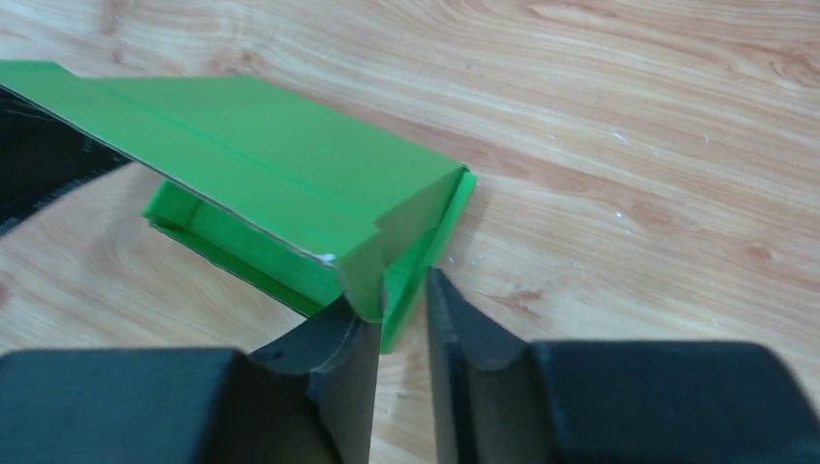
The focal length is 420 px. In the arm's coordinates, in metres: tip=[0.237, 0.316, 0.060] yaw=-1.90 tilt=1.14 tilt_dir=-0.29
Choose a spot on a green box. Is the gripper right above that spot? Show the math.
Green box: at (314, 203)
Spot straight below the gripper: (389, 279)
Error right in the image ≈ -0.011 m
Error up in the image ≈ 0.012 m
Image right, in the arm's axes = (cos(yaw), sin(yaw)) = (cos(-1.90), sin(-1.90)) = (-0.323, -0.946)
Image up, in the arm's axes = (-sin(yaw), cos(yaw)) = (0.946, -0.323)
Move = error right × image right + error up × image up = -0.011 × (-0.323, -0.946) + 0.012 × (0.946, -0.323) = (0.015, 0.007) m
Goal = tip + move = (0.237, 0.316) + (0.015, 0.007) = (0.252, 0.323) m
Distance to move = √(0.015² + 0.007²) = 0.017 m
Lined up (within 0.02 m)? 0.017 < 0.02, so yes
